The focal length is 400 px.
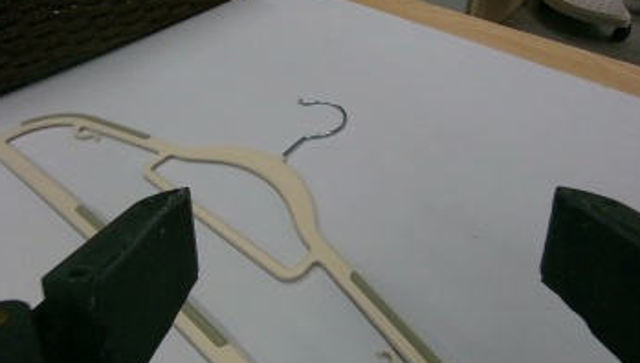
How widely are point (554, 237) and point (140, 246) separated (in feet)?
0.289

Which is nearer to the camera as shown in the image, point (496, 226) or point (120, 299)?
point (120, 299)

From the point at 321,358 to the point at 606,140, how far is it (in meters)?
0.266

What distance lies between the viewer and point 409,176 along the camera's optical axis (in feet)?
0.920

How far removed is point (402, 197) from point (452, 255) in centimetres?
5.3

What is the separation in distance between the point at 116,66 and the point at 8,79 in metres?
0.090

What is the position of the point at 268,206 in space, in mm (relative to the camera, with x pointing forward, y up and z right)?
(270, -17, -34)

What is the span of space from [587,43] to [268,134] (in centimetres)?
170.7

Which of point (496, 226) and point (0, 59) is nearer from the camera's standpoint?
point (496, 226)

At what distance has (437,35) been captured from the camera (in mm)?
417

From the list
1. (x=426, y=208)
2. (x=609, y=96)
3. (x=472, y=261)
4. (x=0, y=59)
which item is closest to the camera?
(x=472, y=261)

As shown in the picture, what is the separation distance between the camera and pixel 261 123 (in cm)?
33.0

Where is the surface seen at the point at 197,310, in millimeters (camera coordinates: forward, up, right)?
(221, -71, -67)

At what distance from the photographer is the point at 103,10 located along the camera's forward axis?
15.65 inches

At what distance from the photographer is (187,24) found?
1.514ft

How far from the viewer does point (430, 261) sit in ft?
0.767

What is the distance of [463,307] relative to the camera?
0.700 ft

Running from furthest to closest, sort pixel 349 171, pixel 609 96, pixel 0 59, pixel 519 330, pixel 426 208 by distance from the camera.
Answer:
1. pixel 0 59
2. pixel 609 96
3. pixel 349 171
4. pixel 426 208
5. pixel 519 330

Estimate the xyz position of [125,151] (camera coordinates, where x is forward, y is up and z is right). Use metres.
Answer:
(0.316, 0.024, -0.152)

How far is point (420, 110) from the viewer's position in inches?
13.00

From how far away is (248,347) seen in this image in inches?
8.10

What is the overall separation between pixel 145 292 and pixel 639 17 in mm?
2220
